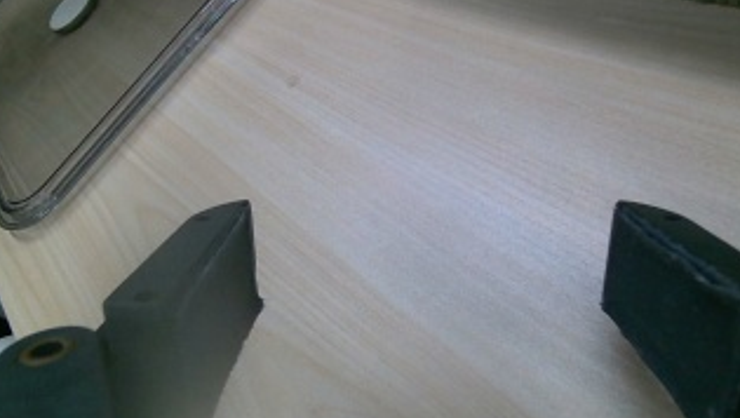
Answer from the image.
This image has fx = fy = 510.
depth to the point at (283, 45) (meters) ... 0.219
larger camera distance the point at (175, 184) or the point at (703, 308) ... point at (175, 184)
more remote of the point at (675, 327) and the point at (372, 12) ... point at (372, 12)
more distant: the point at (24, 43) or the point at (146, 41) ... point at (24, 43)
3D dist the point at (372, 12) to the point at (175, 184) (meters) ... 0.106
